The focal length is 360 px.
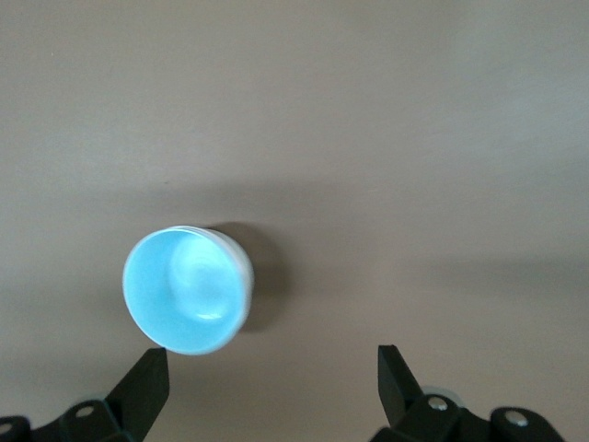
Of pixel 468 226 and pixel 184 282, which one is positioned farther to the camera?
pixel 184 282

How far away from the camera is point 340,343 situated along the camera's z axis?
359 millimetres

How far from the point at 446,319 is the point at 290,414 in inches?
7.74

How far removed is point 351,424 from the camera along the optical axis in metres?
0.372

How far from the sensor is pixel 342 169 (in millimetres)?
330

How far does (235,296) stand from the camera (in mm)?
356

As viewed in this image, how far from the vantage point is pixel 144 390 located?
126mm

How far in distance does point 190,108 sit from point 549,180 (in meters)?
0.332

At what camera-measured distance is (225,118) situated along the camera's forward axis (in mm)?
344

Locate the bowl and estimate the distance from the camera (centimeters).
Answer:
[187, 290], 36.7 centimeters

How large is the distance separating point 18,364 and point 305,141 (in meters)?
0.460

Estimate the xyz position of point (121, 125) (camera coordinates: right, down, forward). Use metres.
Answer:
(-0.183, -0.101, 0.368)

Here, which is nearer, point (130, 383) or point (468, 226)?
point (130, 383)

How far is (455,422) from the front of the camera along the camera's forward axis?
0.096m

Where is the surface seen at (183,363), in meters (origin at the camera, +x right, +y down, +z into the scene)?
(-0.128, 0.159, 0.400)

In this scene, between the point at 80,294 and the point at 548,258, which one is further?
the point at 80,294

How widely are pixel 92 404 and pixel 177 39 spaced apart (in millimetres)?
335

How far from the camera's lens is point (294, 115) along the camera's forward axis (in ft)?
1.085
